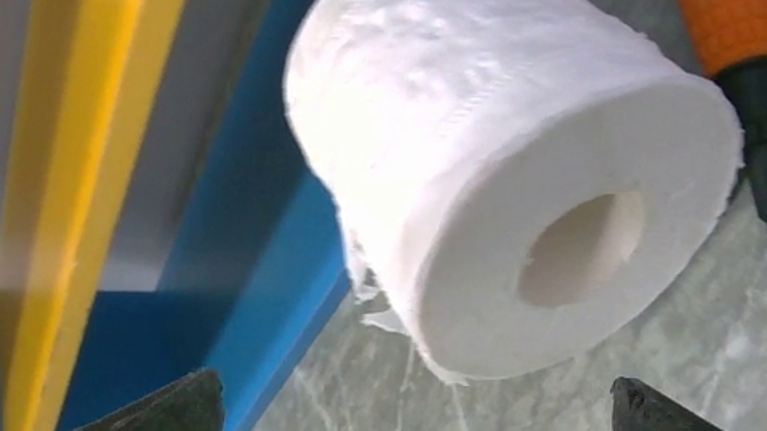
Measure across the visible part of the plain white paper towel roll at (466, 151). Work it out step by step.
Actual span ≈ 13.9 cm
Edges: (299, 32), (662, 291)
Apparent span = √((662 - 299)² + (291 - 32)²) = 446 px
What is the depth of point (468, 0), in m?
0.181
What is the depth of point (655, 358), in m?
0.231
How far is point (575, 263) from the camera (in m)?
0.203
